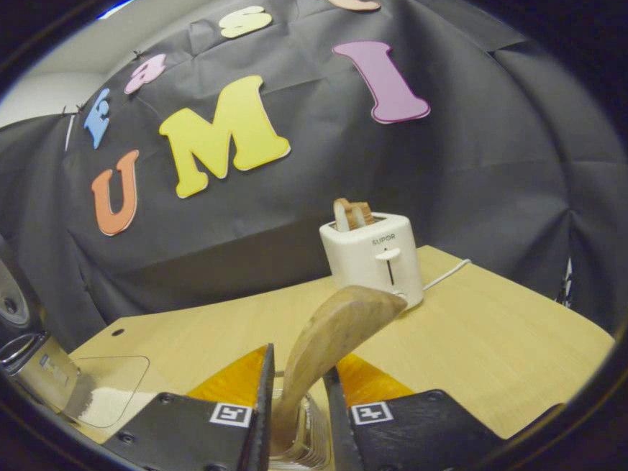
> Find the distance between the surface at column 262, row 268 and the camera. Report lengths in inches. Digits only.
24.3
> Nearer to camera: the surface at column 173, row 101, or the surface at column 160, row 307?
surface at column 173, row 101
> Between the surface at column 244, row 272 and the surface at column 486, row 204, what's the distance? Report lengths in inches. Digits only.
27.8
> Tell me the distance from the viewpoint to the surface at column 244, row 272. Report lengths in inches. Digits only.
24.6
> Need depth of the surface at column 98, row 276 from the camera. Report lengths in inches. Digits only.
27.2
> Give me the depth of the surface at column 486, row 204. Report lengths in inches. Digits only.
20.1
